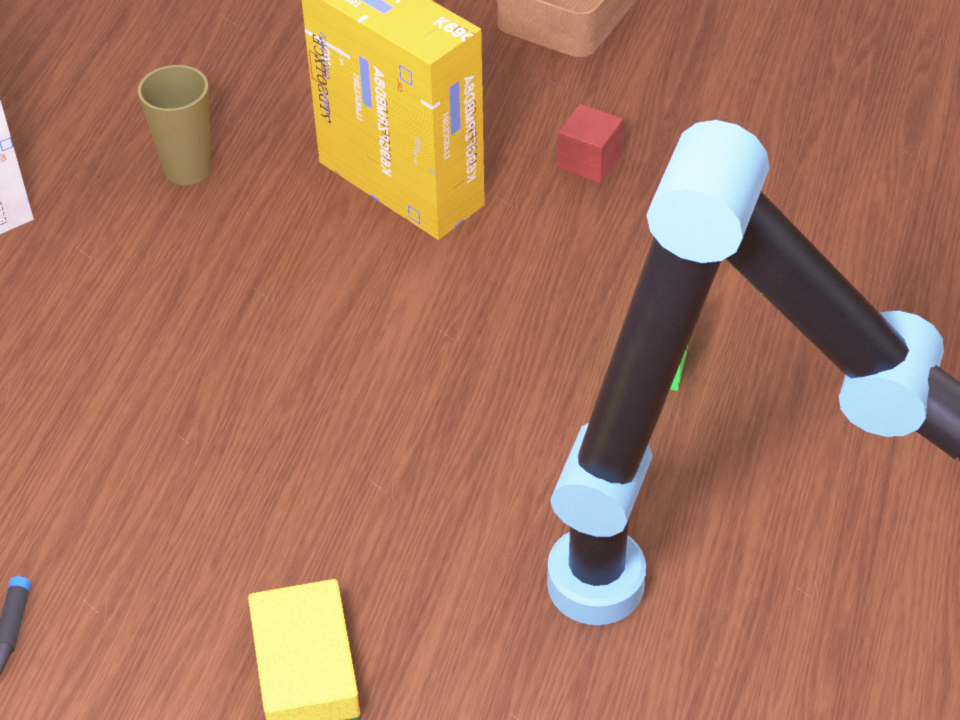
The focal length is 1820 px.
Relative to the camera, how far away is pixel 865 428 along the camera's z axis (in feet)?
4.214

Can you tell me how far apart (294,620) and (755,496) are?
0.409 metres

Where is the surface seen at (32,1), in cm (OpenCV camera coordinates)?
(-49.5, -39.7, 201.8)

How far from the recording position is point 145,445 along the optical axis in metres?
1.602

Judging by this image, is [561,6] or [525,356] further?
[561,6]

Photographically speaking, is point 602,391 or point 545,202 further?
point 545,202

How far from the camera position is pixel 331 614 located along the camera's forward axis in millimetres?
1436

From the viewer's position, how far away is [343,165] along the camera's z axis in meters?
1.808

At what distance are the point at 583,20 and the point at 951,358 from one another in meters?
0.538

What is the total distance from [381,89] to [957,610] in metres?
0.687

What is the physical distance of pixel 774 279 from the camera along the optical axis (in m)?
1.165

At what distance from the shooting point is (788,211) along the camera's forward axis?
5.846 feet

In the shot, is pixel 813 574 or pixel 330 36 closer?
pixel 813 574

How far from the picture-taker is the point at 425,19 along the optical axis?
1.638 meters

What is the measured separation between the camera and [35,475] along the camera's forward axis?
1.582 m

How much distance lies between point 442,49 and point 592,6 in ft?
1.401

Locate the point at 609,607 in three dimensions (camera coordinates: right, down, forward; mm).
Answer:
(103, 197, 1451)
